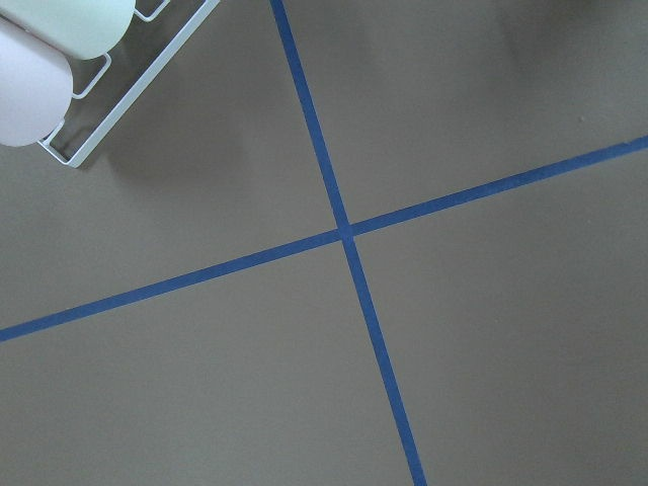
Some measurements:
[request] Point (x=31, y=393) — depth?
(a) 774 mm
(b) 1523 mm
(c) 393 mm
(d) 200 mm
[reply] c
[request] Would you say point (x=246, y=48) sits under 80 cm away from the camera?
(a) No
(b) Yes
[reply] b
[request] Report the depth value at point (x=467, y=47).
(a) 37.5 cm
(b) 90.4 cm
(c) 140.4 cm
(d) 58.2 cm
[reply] a
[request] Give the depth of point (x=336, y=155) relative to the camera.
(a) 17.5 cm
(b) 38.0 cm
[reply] b
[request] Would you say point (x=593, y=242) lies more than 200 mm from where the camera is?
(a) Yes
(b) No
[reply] a
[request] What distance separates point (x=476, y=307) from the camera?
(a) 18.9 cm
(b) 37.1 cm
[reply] b
